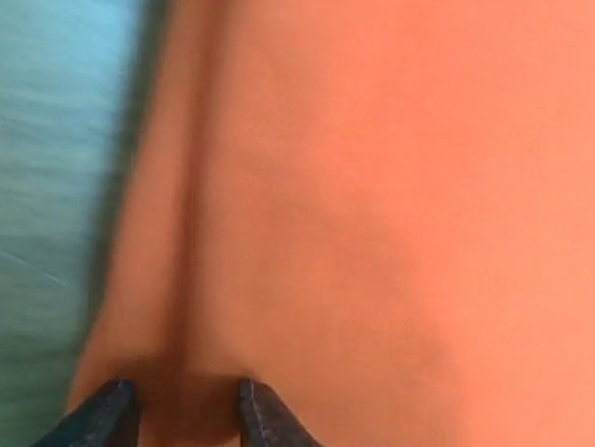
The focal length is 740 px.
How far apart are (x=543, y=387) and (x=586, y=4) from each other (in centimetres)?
9.2

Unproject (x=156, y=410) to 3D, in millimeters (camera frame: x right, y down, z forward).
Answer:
(-29, 38, 145)

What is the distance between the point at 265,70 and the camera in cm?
13.8

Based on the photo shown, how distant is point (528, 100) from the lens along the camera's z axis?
0.562 feet

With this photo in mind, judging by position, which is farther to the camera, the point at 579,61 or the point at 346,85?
the point at 579,61

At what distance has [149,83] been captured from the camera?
136mm

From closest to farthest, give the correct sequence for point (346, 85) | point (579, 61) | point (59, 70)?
point (59, 70) → point (346, 85) → point (579, 61)

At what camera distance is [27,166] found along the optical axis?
0.13 metres

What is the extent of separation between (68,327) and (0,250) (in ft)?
0.07

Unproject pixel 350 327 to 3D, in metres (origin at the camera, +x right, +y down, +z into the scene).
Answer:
(0.011, 0.023, 0.161)

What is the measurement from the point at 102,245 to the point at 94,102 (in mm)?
26

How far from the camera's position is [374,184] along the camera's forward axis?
0.16 metres

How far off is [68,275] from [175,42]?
0.154ft

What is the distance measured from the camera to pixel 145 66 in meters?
0.14

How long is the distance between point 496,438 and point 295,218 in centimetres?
8.7

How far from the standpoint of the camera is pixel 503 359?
0.19 meters

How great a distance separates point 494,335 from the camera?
0.18 m

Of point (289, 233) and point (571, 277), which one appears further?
point (571, 277)

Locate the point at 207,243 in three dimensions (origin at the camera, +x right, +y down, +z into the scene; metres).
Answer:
(-0.017, 0.004, 0.140)

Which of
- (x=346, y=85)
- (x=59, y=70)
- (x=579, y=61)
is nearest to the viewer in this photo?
(x=59, y=70)

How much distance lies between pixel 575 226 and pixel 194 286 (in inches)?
3.89

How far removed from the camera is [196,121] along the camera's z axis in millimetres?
136
